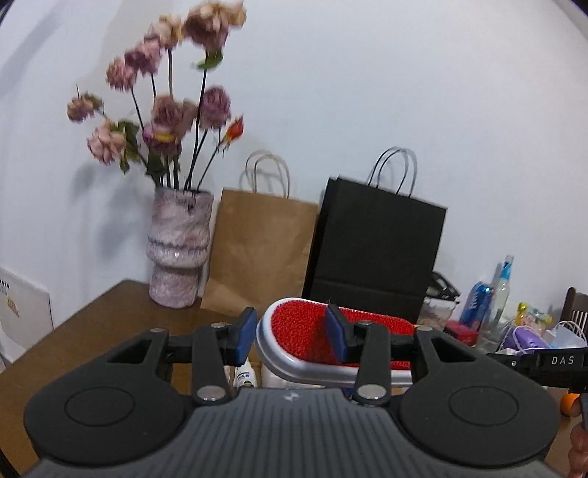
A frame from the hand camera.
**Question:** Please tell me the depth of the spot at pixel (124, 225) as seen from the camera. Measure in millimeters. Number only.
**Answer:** 594

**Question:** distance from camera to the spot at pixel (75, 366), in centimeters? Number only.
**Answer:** 26.4

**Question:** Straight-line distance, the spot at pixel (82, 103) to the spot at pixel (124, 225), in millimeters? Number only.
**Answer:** 323

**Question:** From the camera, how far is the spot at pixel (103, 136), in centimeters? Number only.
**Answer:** 34.6

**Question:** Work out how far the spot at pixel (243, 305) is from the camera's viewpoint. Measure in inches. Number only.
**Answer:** 21.9

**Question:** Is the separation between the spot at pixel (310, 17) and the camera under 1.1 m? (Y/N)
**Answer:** Y.

